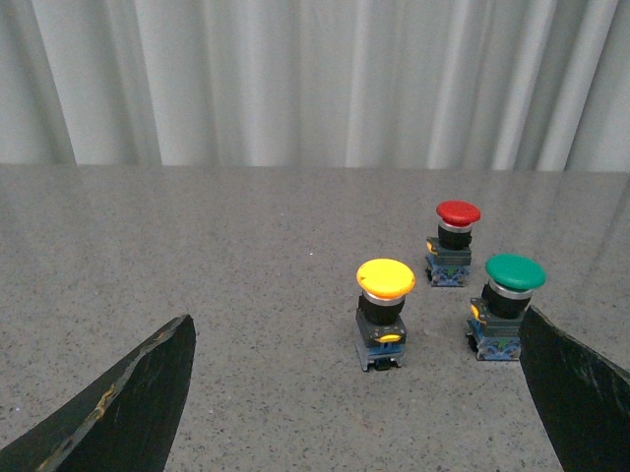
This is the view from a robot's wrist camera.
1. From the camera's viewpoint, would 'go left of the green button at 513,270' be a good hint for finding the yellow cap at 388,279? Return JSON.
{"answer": "yes"}
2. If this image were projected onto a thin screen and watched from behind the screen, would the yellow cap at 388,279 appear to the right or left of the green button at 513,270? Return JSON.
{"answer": "right"}
